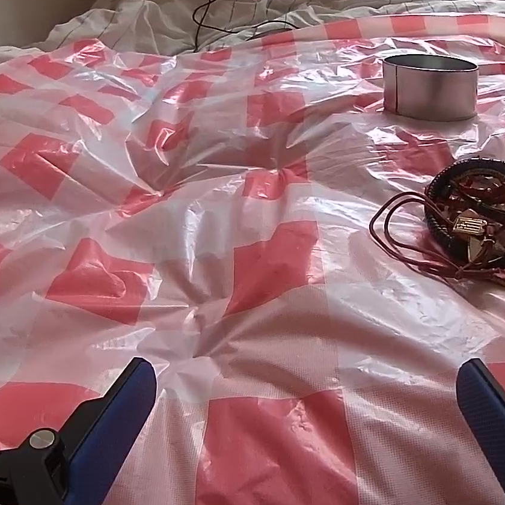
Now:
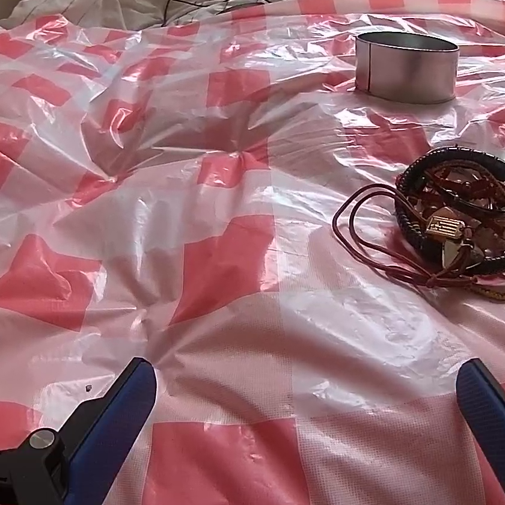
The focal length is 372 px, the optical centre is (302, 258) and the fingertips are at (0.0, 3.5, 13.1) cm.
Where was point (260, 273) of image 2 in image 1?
[307, 269]
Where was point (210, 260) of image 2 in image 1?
[259, 260]
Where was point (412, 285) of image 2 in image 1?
[441, 277]
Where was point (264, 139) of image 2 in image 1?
[303, 156]
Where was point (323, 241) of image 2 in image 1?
[362, 242]
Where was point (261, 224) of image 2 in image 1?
[306, 228]
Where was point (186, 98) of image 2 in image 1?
[227, 119]
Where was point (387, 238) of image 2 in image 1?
[418, 240]
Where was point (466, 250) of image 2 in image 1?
[489, 245]
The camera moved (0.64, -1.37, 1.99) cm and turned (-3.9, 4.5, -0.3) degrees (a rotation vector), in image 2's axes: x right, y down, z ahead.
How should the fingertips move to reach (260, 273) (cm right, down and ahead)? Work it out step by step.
Same point in image 1: (307, 269)
Lens distortion: small
With the camera's turn undone = (307, 269) rotated by (3.9, -4.5, 0.3) degrees = (278, 244)
Shift in y = 244 - 273 = -29 px
Pixels from centre = 244 - 258 = -14 px
Depth = (focal length × move down - pixels from centre × move ahead) / shift = (372 × (-1.37) - (-14) × 1.99) / (-29) = (-509.64 - (-27.86)) / (-29) = -481.78 / (-29) = 16.6 cm
Right of the camera = (x - centre x) × depth / focal length = (260 - 302) × 16.6 / 372 = -1.9 cm
Down from the camera = (y - centre y) × depth / focal length = (273 - 258) × 16.6 / 372 = 0.7 cm
From the fingertips = (right, down, depth) - fingertips = (-1.9, 0.7, 16.6) - (0.0, 3.5, 13.1) = (-1.9, -2.8, 3.5) cm
Between the fingers? no
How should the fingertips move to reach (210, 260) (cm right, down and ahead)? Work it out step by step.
Same point in image 1: (259, 260)
Lens distortion: small
With the camera's turn undone = (259, 260) rotated by (3.9, -4.5, 0.3) degrees = (229, 234)
Shift in y = 234 - 260 = -26 px
Pixels from centre = 234 - 258 = -24 px
Depth = (focal length × move down - pixels from centre × move ahead) / shift = (372 × (-1.37) - (-24) × 1.99) / (-26) = (-509.64 - (-47.76)) / (-26) = -461.88 / (-26) = 17.8 cm
Right of the camera = (x - centre x) × depth / focal length = (210 - 302) × 17.8 / 372 = -4.4 cm
Down from the camera = (y - centre y) × depth / focal length = (260 - 258) × 17.8 / 372 = 0.1 cm
From the fingertips = (right, down, depth) - fingertips = (-4.4, 0.1, 17.8) - (0.0, 3.5, 13.1) = (-4.4, -3.4, 4.7) cm
Between the fingers? no
